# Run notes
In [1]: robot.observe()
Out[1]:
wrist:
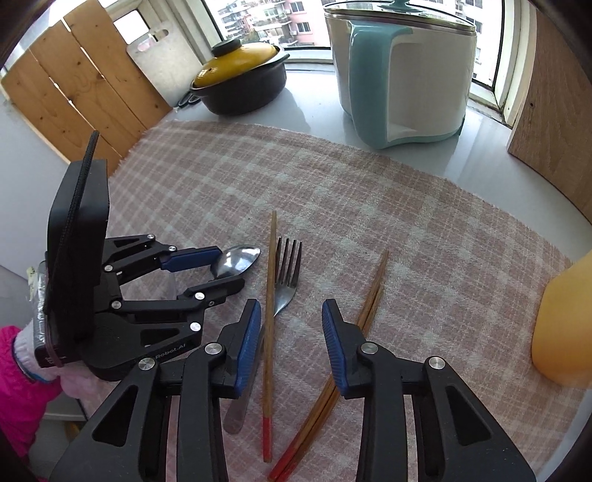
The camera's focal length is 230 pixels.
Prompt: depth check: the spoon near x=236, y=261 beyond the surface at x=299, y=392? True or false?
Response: true

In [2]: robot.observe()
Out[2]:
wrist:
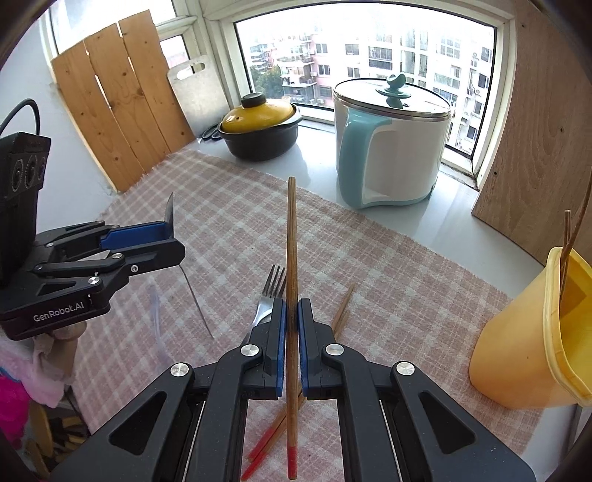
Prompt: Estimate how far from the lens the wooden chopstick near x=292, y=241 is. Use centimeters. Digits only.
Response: 13.7

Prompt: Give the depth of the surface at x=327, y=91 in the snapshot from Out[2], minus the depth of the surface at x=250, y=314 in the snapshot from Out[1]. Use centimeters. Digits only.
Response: 35.0

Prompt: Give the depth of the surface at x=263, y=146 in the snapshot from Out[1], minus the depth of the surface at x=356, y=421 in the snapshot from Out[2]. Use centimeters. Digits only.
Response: 22.0

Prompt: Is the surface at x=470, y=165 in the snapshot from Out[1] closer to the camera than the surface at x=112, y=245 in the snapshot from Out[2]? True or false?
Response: false

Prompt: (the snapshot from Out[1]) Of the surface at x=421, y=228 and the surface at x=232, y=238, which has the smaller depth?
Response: surface at x=421, y=228

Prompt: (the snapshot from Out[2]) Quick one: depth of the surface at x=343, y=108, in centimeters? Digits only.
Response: 23.3

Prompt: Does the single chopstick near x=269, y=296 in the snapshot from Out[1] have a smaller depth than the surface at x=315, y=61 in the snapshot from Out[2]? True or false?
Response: true

